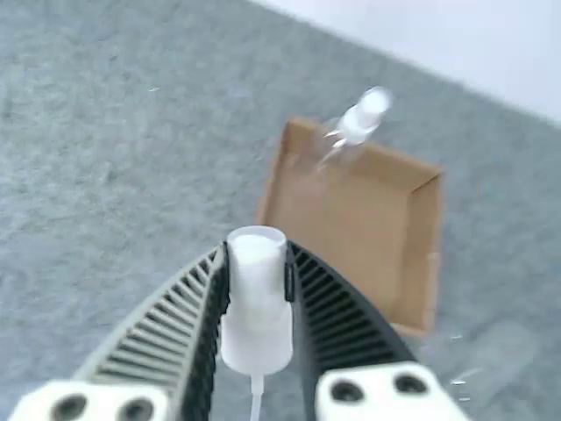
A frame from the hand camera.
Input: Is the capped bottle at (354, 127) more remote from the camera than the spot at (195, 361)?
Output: yes
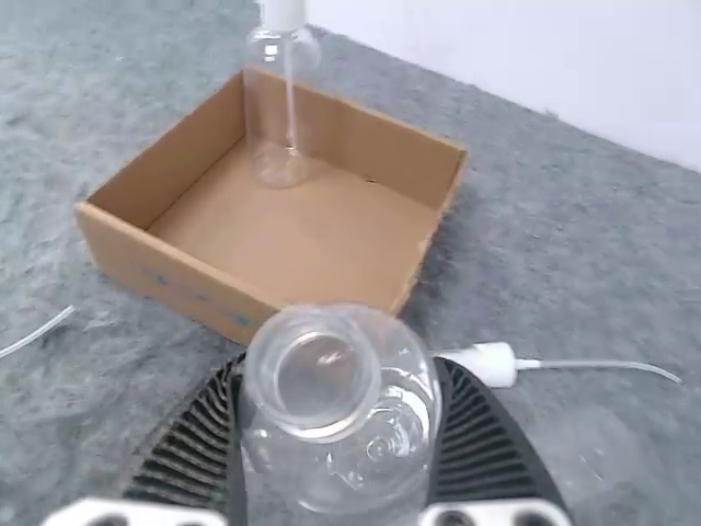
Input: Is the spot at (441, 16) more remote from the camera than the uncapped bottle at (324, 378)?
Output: yes
